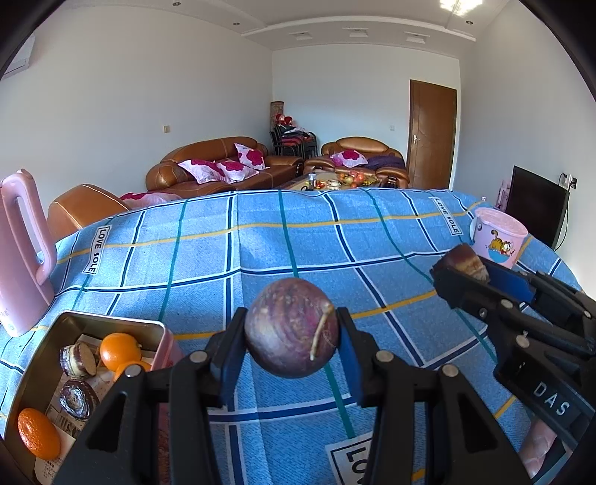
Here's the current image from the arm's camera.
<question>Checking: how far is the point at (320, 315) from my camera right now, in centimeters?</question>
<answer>9.1 cm, roughly.</answer>
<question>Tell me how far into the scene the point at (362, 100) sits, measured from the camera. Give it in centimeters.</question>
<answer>Estimated at 318.6 cm.</answer>
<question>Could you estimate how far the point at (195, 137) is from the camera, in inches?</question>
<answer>Its depth is about 97.1 in.</answer>
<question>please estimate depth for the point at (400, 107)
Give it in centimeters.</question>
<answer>Approximately 300.9 cm.</answer>
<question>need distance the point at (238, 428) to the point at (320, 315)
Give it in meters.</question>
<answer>It's about 0.108 m.</answer>
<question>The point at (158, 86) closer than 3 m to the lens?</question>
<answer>Yes.</answer>
